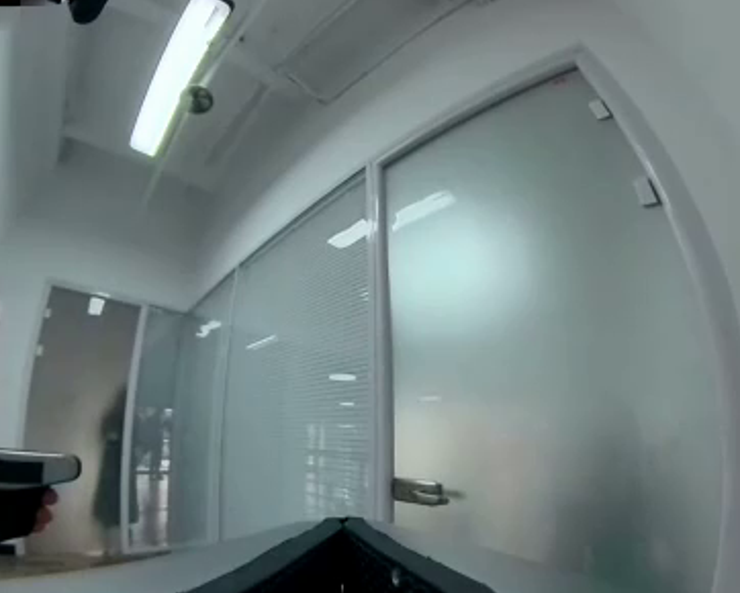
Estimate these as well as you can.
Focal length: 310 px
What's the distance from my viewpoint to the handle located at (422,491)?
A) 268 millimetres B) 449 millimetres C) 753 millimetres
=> C
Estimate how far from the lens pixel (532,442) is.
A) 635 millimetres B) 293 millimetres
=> A
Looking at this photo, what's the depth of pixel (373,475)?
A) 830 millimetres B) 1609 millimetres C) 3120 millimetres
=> A
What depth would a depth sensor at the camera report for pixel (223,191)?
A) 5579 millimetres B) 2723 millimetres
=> B
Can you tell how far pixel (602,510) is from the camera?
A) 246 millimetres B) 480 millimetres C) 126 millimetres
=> B
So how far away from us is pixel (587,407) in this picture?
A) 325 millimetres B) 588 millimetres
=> B
